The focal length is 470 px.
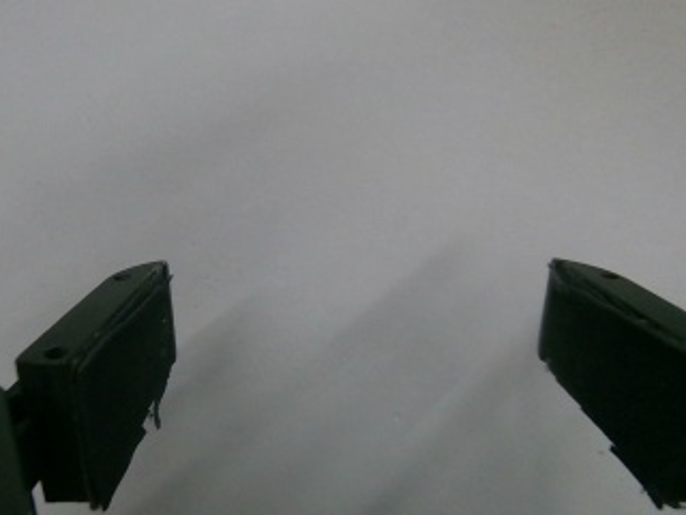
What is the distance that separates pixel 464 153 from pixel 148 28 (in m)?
0.119

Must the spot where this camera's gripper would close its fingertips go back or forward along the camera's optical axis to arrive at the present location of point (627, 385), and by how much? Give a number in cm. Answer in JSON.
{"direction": "back", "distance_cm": 3.9}

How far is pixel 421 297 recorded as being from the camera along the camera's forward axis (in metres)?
0.129

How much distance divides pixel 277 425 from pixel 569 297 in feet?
0.230

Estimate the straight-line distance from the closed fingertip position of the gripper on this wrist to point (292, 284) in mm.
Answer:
19

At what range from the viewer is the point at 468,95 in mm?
160

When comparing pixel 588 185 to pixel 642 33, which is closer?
pixel 588 185

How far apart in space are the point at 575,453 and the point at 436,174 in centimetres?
8.3

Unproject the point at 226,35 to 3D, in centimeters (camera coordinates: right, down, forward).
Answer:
(-4.2, -7.9, 16.3)

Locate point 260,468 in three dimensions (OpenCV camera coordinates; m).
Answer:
(-0.019, 0.049, 0.107)

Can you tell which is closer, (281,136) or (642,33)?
(281,136)

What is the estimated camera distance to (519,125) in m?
0.156

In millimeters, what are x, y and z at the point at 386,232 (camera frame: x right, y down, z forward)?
(12, -7, 136)

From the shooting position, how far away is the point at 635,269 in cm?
13.8

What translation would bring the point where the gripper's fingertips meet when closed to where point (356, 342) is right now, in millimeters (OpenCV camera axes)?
(3, 14, 8)

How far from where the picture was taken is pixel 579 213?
0.144m

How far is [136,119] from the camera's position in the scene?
0.145 metres

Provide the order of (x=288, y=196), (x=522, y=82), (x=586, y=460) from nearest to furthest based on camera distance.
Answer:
(x=586, y=460) < (x=288, y=196) < (x=522, y=82)

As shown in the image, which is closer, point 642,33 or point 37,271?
point 37,271

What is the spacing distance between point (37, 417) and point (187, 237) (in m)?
0.074

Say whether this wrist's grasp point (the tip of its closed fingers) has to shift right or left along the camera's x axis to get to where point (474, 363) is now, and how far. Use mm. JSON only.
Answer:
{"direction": "right", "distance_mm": 33}

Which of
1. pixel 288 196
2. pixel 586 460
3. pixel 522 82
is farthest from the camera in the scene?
pixel 522 82

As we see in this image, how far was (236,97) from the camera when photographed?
0.152 metres

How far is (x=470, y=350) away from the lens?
0.124 metres

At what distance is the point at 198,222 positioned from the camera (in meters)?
0.132

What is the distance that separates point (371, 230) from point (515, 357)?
51mm
